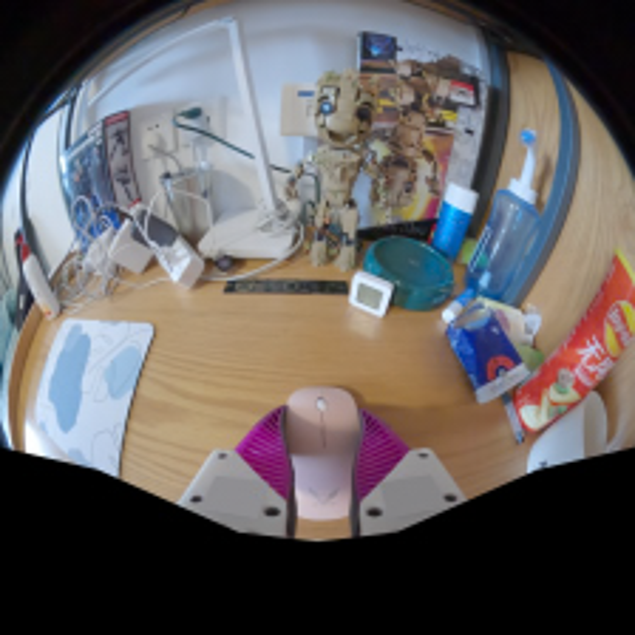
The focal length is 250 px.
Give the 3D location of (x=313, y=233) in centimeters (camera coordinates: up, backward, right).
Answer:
(12.8, -36.9, -0.8)

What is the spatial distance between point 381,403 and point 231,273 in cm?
28.6

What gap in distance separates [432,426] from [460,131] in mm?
430

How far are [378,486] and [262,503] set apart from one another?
4.3cm

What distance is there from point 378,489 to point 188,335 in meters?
0.29

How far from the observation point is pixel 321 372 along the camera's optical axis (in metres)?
0.27

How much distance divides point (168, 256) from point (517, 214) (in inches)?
20.27

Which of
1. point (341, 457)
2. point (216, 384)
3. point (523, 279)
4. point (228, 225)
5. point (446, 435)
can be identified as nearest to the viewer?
point (341, 457)

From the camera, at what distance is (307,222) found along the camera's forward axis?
422mm

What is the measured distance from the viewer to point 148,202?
16.89 inches

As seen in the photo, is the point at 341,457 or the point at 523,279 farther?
the point at 523,279

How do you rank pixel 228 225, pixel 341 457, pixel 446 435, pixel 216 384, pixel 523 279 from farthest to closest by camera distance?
pixel 228 225 > pixel 523 279 > pixel 216 384 > pixel 446 435 > pixel 341 457

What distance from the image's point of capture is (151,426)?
204 millimetres

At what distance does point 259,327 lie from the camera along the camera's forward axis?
303 mm

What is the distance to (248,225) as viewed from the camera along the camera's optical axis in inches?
16.62

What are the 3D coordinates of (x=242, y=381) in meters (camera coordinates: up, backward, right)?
(-0.069, -0.253, -0.082)

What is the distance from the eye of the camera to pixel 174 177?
32.2 cm

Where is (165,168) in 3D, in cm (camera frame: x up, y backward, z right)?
(31.4, -37.6, -32.3)

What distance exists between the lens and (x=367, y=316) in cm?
32.1

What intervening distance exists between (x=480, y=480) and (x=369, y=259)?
32.4 cm

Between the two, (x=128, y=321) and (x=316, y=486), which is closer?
(x=316, y=486)

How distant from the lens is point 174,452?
190mm

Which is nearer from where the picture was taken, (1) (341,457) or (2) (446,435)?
(1) (341,457)
